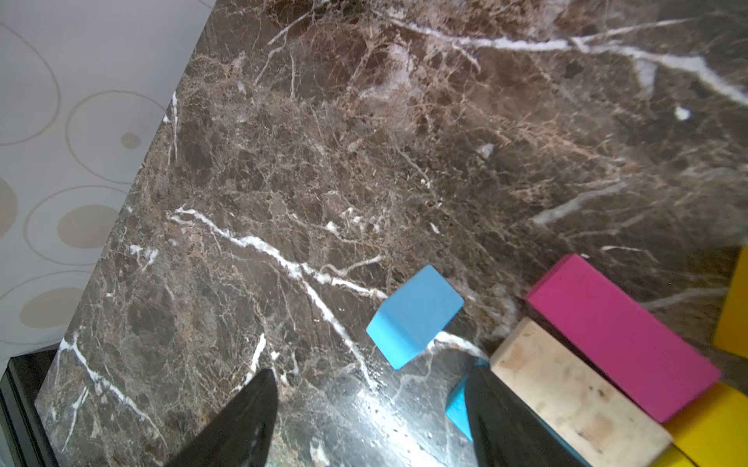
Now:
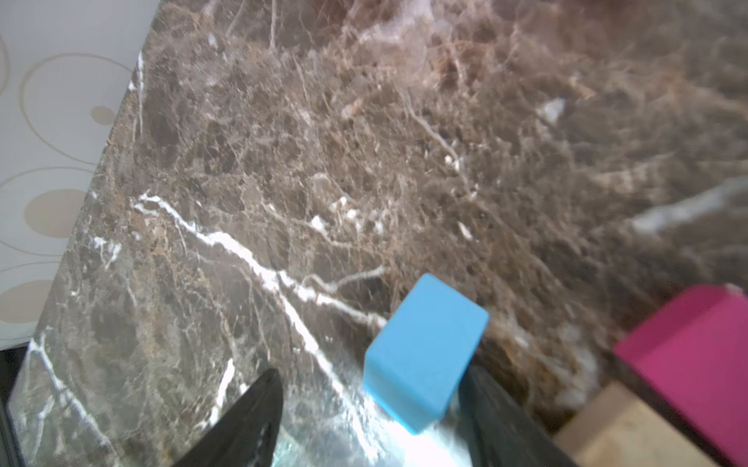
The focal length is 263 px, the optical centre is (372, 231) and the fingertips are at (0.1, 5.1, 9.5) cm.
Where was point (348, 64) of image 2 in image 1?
[352, 113]
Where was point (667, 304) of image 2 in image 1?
[551, 268]
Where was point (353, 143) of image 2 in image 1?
[357, 169]
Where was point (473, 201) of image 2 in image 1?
[440, 208]
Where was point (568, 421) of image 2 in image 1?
[500, 345]
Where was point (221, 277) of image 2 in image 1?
[253, 271]
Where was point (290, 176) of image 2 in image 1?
[309, 193]
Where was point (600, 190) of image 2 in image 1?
[515, 200]
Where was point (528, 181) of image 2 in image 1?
[473, 195]
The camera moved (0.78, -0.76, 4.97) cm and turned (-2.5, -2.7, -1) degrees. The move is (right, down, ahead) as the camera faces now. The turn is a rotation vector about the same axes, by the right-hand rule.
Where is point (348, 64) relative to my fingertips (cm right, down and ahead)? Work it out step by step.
Same point in image 1: (352, 113)
Lens distortion: small
With the camera's turn undone = (352, 113) rotated by (2.5, 2.7, 1) degrees = (366, 99)
Disparity in y = 99 - 64 = 35 px
Pixels from centre = 99 - 231 = -132 px
Depth = (focal length * move down - pixels from centre * move ahead) / disparity = (263 * (-0.76) - (-132) * 4.97) / 35 = (-199.88 - (-656.04)) / 35 = 456.16 / 35 = 13.0 cm
Right of the camera ~ -1.2 cm
Down from the camera ~ -7.8 cm
Offset = (right, down, depth) - fingertips = (-1.2, -7.8, 13.0) - (0.1, 5.1, 9.5) = (-1.3, -12.9, 3.5) cm
Between the fingers? no
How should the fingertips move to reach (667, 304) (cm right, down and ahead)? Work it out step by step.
Same point in image 1: (551, 268)
Lens distortion: small
With the camera's turn undone = (551, 268) rotated by (2.5, 2.7, 1) degrees = (568, 261)
Disparity in x = 568 - 667 = -99 px
Pixels from centre = 568 - 372 = 196 px
Depth = (focal length * move right - pixels from centre * move ahead) / disparity = (263 * 0.78 - 196 * 4.97) / (-99) = (205.14 - 974.12) / (-99) = -768.98 / (-99) = 7.8 cm
Right of the camera ~ 8.8 cm
Down from the camera ~ 2.0 cm
Offset = (right, down, depth) - fingertips = (8.8, 2.0, 7.8) - (0.1, 5.1, 9.5) = (8.7, -3.1, -1.7) cm
Between the fingers? no
